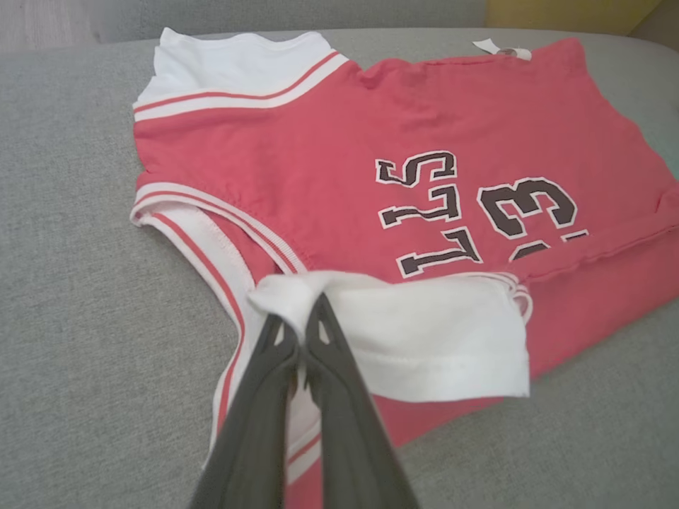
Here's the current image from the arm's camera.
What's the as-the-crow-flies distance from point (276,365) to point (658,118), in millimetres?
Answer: 498 mm
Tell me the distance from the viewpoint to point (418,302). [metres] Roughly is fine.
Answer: 0.13 m
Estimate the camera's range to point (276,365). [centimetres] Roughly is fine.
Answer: 7 cm
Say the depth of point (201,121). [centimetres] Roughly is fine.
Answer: 20 cm
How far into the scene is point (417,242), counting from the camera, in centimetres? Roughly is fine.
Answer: 21 cm
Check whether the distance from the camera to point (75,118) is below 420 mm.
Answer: yes
